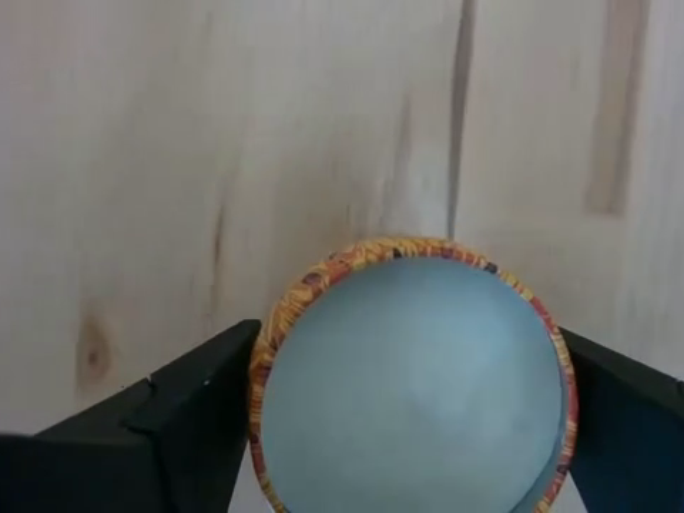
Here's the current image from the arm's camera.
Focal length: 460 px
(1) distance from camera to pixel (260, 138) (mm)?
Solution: About 119 millimetres
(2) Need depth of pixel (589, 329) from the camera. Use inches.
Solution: About 5.0 inches
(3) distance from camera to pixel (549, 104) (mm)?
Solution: About 122 millimetres
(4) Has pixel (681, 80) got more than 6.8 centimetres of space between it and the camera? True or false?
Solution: True
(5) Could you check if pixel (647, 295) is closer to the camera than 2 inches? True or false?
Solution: False
